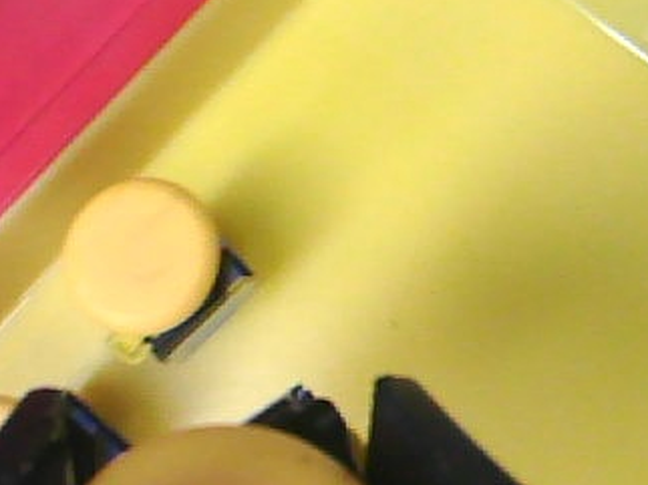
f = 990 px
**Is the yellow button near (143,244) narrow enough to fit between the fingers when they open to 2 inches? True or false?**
True.

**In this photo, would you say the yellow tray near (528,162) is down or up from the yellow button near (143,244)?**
up

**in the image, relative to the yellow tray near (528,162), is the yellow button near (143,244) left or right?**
left

